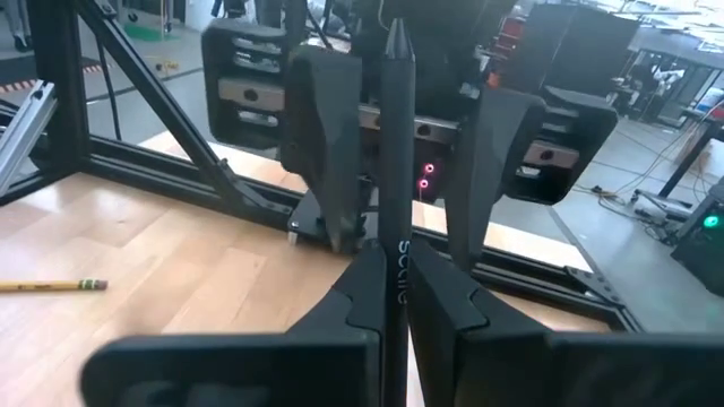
1. which is nearer, the point at column 628, row 329 or the black pen seen at column 395, row 170
The black pen seen at column 395, row 170
2. i need the depth for the point at column 613, row 232
Give it in millimetres.
3019 millimetres
3. If I drew a straight line from the black pen seen at column 395, row 170 to the point at column 187, row 216, how long would it be (millimetres)?
409 millimetres
4. The point at column 518, row 127 — depth (millimetres)?
155 millimetres
